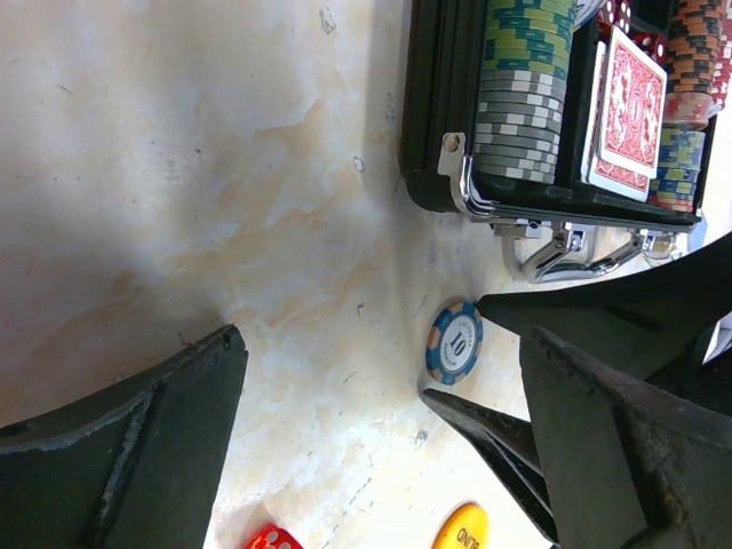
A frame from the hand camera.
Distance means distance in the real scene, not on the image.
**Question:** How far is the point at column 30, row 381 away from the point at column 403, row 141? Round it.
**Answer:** roughly 14 centimeters

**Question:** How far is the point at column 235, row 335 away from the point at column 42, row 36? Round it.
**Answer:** roughly 8 centimeters

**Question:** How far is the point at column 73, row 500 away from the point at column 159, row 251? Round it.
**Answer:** roughly 8 centimeters

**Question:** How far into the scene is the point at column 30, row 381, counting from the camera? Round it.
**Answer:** Somewhere near 12 centimeters.

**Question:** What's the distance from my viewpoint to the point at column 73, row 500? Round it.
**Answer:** The point at column 73, row 500 sits about 7 centimeters away.

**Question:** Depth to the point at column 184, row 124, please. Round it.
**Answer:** 13 centimeters from the camera.

